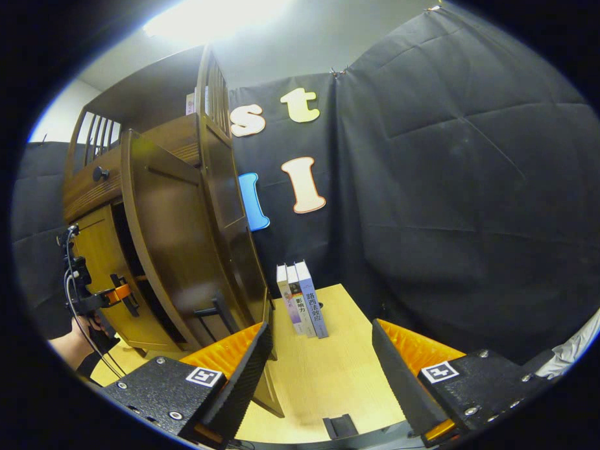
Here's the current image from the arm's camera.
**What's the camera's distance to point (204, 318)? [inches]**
~7.1 inches.

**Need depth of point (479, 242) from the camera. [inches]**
~15.2 inches.

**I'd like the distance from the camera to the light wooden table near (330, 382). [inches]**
~13.8 inches.

